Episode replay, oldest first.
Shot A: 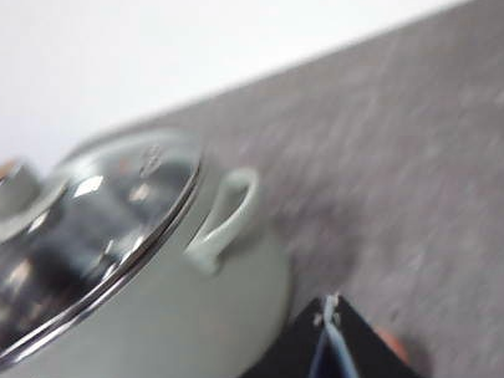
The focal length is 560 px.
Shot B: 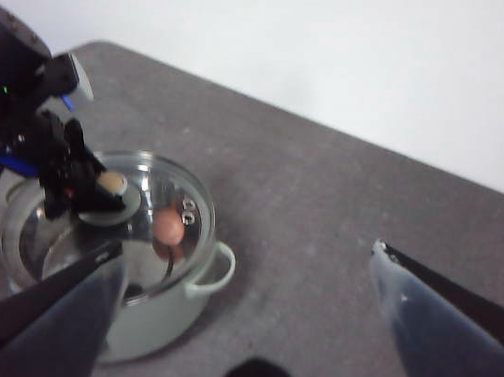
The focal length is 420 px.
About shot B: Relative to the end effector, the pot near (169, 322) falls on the left.
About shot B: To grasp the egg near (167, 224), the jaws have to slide left.
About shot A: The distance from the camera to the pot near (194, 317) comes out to 32.8 cm.
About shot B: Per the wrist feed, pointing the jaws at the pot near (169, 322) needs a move down.
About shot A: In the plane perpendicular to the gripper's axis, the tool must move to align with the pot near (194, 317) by 7.8 cm to the left and 10.9 cm down.
